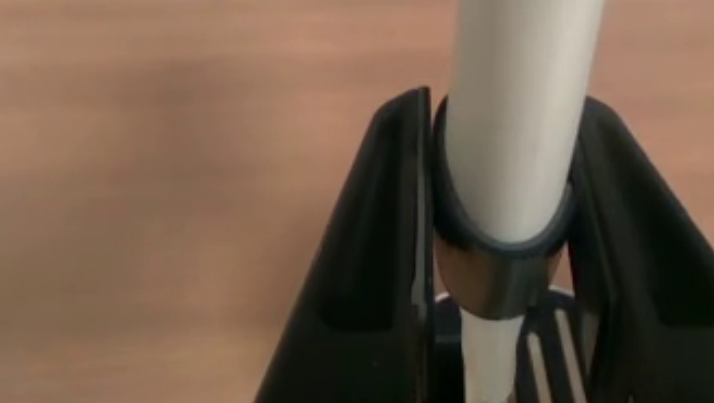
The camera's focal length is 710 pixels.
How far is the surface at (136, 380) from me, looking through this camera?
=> 19.6 in
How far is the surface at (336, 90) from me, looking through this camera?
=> 24.7 in
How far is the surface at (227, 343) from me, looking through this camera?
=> 20.1 in
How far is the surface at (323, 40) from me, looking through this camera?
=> 25.8 in
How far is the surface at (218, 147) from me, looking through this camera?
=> 23.4 in
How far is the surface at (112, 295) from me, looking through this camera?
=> 20.7 in
